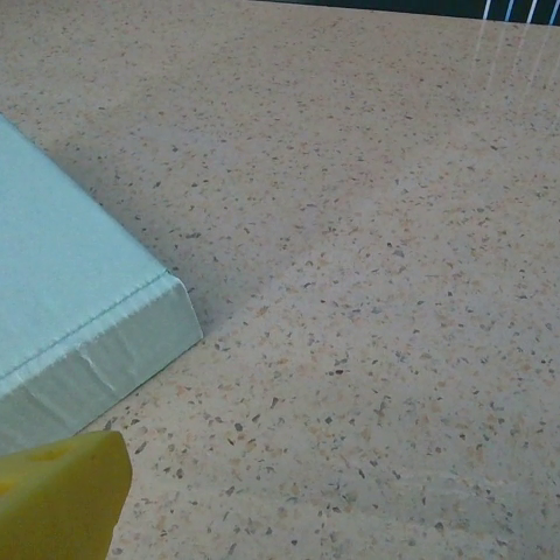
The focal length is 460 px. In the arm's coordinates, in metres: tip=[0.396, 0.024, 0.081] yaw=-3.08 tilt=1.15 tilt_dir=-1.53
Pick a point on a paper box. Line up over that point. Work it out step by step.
Paper box: pixel (54, 291)
Where the gripper would land: (345, 530)
Error right in the picture ≈ -0.098 m
Error up in the picture ≈ 0.063 m
Picture right, in the arm's axes = (cos(yaw), sin(yaw)) = (cos(-3.08), sin(-3.08)) = (-0.998, -0.062)
Picture up, in the arm's axes = (-sin(yaw), cos(yaw)) = (0.062, -0.998)
Move = error right × picture right + error up × picture up = -0.098 × (-0.998, -0.062) + 0.063 × (0.062, -0.998) = (0.102, -0.057) m
Goal = tip + move = (0.396, 0.024) + (0.102, -0.057) = (0.498, -0.033) m
Length of the move = √(0.102² + (-0.057)²) = 0.117 m
Lined up to begin with (within 0.02 m)? 0.117 ≥ 0.02, so no
